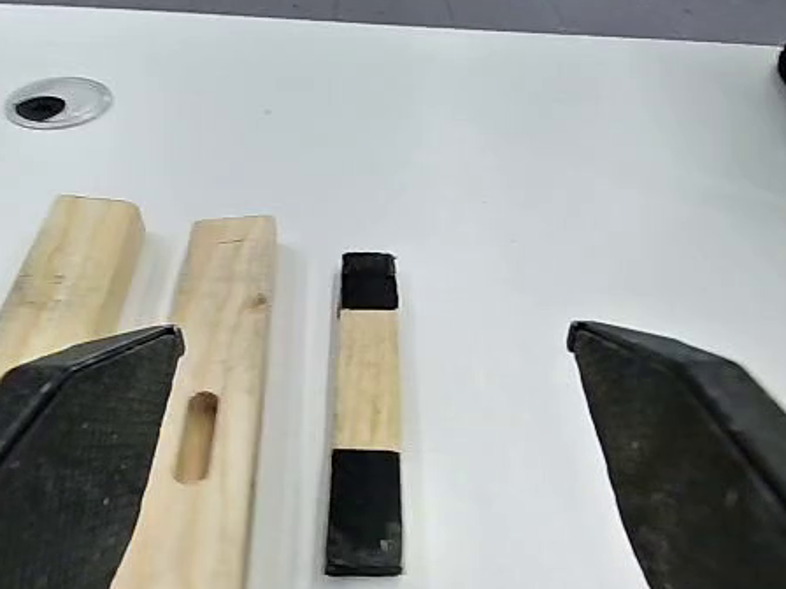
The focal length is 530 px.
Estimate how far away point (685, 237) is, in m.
0.280
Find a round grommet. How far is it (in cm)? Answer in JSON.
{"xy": [55, 102], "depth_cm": 31.5}
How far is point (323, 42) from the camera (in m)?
0.387
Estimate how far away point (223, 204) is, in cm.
26.9
